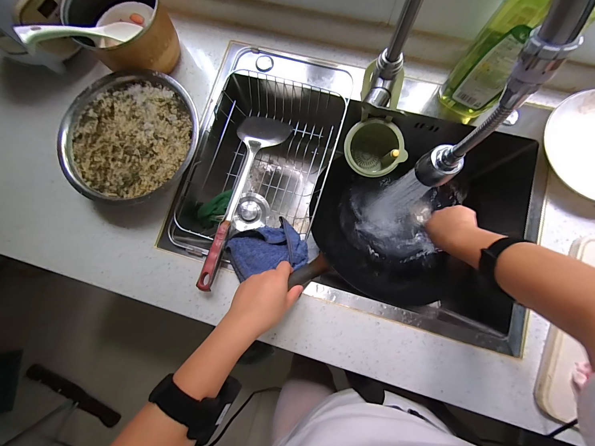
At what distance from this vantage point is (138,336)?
4.245ft

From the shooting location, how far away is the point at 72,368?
3.736 feet

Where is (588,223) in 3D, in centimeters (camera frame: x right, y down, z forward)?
(49.9, 0.0, 44.4)

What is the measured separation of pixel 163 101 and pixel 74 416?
1.450m

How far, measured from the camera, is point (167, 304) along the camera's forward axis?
0.452m

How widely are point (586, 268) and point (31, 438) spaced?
1691mm

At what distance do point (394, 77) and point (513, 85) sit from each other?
0.899 feet

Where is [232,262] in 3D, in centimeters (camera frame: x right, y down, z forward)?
(-11.2, 6.9, 45.0)

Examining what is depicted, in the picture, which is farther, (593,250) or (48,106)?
(48,106)

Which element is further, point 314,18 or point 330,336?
point 314,18

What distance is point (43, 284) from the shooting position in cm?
116.7

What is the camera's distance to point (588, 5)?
0.164 metres

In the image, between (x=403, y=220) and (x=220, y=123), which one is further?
(x=403, y=220)

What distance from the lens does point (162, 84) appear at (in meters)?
0.465

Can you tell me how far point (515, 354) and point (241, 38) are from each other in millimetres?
760

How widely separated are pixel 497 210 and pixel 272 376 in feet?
3.518

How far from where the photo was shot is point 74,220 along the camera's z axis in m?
0.485

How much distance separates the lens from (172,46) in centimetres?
49.0

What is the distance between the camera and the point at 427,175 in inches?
14.32

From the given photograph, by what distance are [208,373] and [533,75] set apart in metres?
0.391

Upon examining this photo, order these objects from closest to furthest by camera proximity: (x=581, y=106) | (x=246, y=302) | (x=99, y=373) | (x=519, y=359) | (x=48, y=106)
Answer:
(x=246, y=302)
(x=519, y=359)
(x=581, y=106)
(x=48, y=106)
(x=99, y=373)

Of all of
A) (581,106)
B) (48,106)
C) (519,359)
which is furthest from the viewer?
(48,106)

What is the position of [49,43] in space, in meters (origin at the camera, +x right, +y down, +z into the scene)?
(-0.476, -0.345, 0.497)
